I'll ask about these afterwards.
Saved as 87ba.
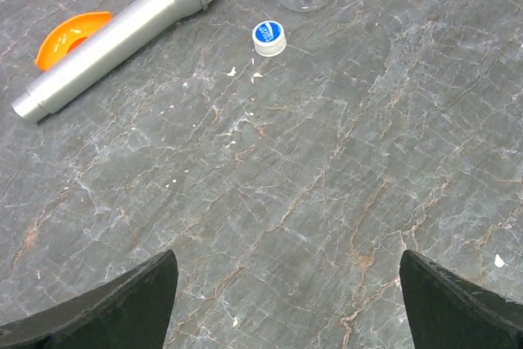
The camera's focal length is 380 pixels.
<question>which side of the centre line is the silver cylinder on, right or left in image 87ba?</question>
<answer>left</answer>
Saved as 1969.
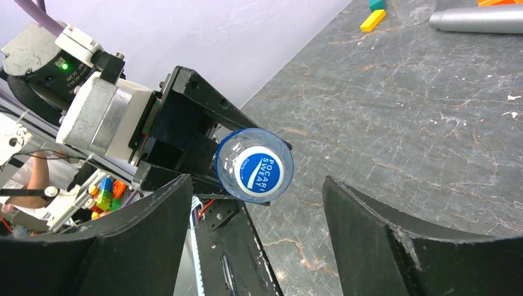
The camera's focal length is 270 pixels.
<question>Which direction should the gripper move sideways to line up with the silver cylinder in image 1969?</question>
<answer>right</answer>
